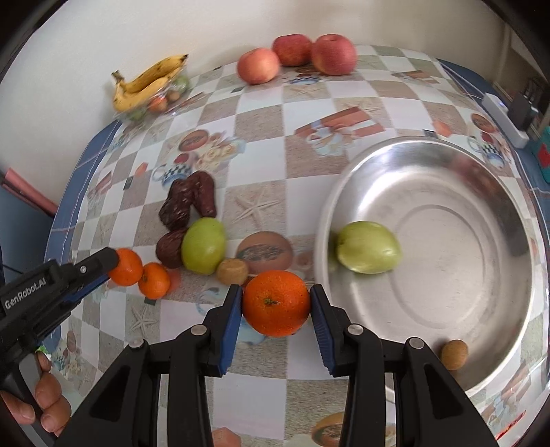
### What depth does the camera see pixel (195, 101) at in cm?
30.9

### What depth does the camera see pixel (206, 233) at in cm?
16.3

### What depth does the camera see pixel (172, 90) at in cm?
30.4

### What depth does the camera see pixel (363, 353) at in cm?
6.1

### What depth does the camera see pixel (271, 363) at in cm?
14.4

### What depth does the camera see pixel (180, 136) at in cm?
27.1

